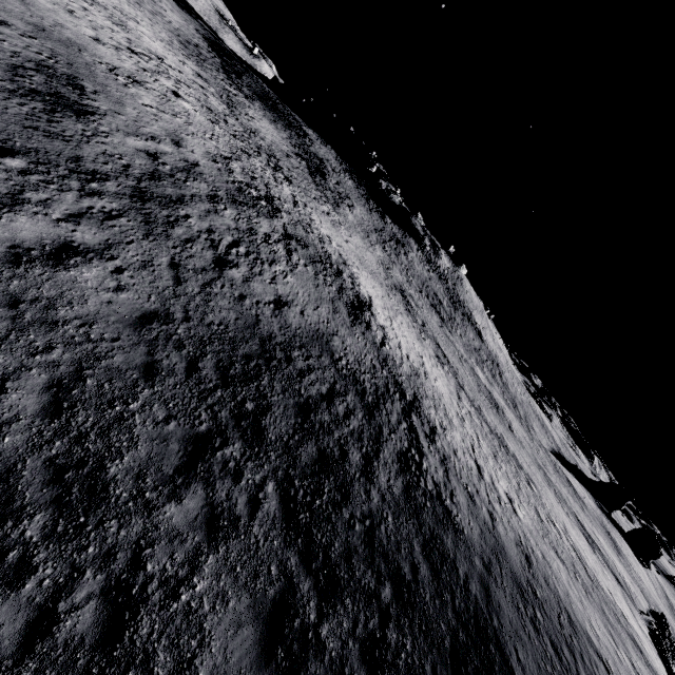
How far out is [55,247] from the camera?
9086 mm

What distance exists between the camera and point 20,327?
7355 mm

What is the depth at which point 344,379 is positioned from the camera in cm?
1516

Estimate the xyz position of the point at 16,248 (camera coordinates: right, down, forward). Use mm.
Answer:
(-7925, -2199, 8328)

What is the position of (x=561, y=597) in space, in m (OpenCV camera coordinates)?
(10.81, 12.54, 16.28)

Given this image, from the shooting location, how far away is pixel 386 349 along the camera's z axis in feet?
71.5

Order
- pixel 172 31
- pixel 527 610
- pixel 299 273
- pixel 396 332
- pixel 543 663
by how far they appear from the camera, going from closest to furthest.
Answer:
pixel 543 663
pixel 527 610
pixel 299 273
pixel 396 332
pixel 172 31

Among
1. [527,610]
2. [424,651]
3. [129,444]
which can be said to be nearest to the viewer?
[129,444]

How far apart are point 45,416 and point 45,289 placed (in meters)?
3.40

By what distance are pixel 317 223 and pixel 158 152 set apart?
59.6 ft

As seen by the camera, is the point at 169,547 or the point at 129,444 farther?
the point at 129,444

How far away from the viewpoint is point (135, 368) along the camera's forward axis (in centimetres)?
859

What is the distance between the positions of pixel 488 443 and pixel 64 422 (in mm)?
27658

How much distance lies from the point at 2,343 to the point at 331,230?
106 ft

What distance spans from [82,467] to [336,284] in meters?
18.2

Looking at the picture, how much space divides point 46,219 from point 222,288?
5336mm

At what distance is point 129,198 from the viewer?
12.4 m

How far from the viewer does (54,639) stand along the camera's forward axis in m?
5.05

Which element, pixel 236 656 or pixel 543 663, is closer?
pixel 236 656

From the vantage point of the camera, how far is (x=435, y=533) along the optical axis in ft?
40.9

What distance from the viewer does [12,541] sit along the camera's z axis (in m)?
5.37

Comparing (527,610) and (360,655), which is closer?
(360,655)

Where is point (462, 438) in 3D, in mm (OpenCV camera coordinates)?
(7991, 6440, 21578)
